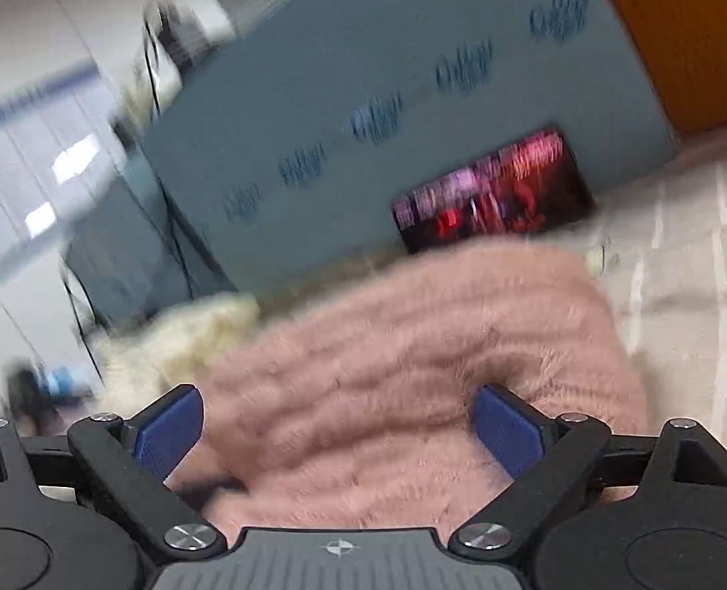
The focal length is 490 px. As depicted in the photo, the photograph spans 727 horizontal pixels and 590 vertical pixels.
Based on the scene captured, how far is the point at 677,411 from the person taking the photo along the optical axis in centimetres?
14.6

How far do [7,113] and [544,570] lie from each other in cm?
278.2

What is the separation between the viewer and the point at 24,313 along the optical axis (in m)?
1.882

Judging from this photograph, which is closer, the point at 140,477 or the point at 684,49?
the point at 140,477

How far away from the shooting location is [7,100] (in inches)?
76.01

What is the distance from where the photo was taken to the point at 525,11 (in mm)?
314

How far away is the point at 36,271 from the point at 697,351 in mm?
2443

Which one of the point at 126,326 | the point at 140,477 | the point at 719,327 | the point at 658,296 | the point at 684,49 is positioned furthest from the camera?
the point at 126,326

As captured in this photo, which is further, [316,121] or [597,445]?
[316,121]

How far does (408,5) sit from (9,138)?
8.066ft

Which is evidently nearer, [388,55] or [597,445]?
[597,445]

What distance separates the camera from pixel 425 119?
1.268ft

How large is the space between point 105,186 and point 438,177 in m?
0.459

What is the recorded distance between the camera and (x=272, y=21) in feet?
1.250

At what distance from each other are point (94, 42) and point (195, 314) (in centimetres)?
277.4

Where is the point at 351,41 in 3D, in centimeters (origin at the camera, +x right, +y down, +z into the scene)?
(-0.8, -20.7, 37.1)

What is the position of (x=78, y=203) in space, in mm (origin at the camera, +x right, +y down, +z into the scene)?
(-1428, -452, 2183)

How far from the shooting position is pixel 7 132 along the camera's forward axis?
6.310 ft

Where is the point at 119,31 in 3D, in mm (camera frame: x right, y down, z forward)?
(-1489, -1615, 2483)

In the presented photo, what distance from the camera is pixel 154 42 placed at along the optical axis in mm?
524

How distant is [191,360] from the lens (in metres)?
0.432

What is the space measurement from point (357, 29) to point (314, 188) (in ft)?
0.510

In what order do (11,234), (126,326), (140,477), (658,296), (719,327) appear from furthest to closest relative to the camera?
(11,234) > (126,326) > (658,296) > (719,327) > (140,477)
